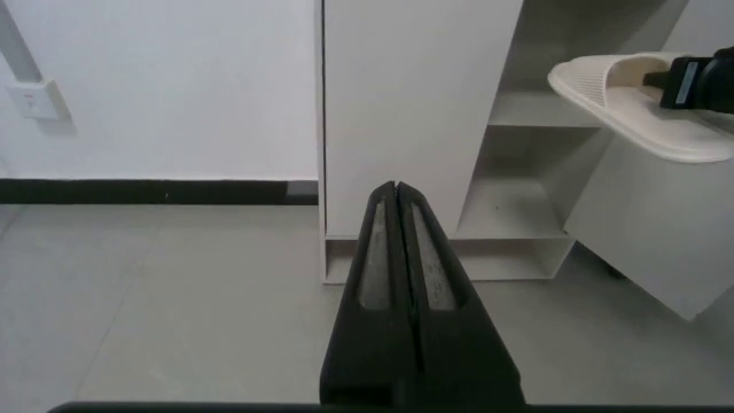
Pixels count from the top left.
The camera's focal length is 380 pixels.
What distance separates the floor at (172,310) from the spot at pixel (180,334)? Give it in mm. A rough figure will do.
Approximately 49 millimeters
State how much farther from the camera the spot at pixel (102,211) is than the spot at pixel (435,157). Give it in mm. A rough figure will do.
Approximately 231 millimeters
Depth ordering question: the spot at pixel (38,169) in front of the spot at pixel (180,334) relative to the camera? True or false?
False
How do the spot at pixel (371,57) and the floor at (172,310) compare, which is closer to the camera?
The spot at pixel (371,57)
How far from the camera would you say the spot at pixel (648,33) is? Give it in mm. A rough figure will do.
Approximately 453 millimeters
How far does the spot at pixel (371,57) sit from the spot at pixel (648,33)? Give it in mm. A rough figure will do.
Approximately 356 millimeters
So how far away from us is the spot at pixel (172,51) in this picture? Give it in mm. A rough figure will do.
Approximately 586 millimeters
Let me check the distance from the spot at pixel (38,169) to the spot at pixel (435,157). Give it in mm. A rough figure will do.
Approximately 728 millimeters
